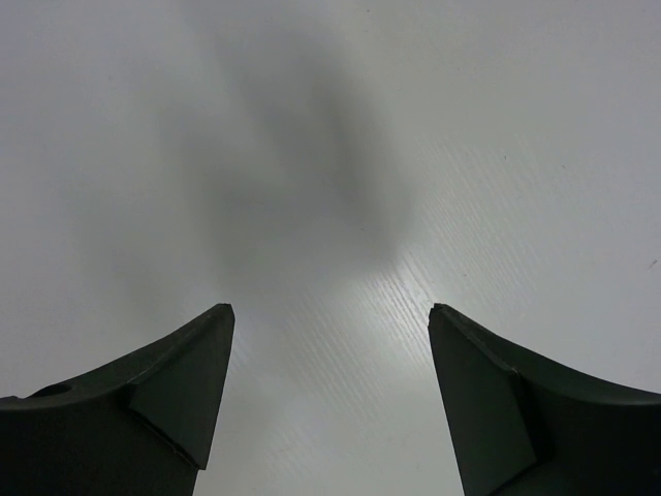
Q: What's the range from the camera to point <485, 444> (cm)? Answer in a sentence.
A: Point <485, 444> sits 9.5 cm from the camera.
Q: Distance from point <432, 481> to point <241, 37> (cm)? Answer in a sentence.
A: The 3D distance between point <241, 37> and point <432, 481> comes to 32.5 cm.
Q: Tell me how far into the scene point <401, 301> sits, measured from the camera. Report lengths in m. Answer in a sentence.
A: Along the camera's viewing axis, point <401, 301> is 0.270 m out.
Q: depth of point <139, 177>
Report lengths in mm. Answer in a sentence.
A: Along the camera's viewing axis, point <139, 177> is 255 mm out.
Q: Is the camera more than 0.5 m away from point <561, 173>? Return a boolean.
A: False
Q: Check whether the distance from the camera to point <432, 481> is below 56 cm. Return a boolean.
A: True
